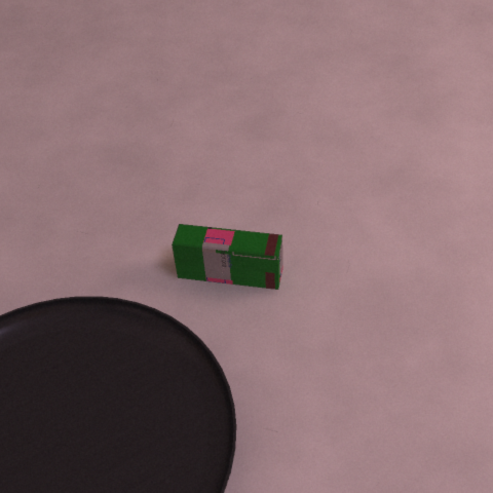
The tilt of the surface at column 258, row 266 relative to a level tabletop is 90°.
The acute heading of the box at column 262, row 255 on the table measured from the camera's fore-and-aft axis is 76°.
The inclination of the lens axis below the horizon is 48°.
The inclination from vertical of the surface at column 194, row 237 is 90°.
